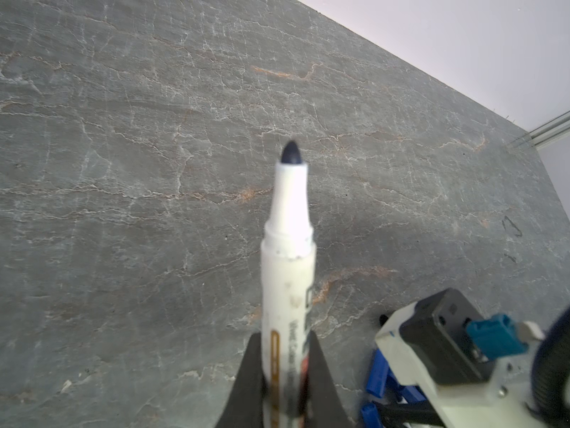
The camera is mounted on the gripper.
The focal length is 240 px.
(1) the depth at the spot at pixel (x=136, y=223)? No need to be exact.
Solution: The distance from the camera to the spot at pixel (x=136, y=223) comes out to 7 inches.
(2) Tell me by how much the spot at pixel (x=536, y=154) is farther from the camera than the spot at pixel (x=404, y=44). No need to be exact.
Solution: Depth-wise, the spot at pixel (x=536, y=154) exceeds the spot at pixel (x=404, y=44) by 5 inches.
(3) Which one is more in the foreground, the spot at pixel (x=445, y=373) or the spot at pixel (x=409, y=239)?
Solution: Of the spot at pixel (x=445, y=373) and the spot at pixel (x=409, y=239), nearest the camera position is the spot at pixel (x=445, y=373).
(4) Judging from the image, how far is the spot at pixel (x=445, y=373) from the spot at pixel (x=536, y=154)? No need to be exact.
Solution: The estimated distance from the spot at pixel (x=536, y=154) to the spot at pixel (x=445, y=373) is 28 inches.
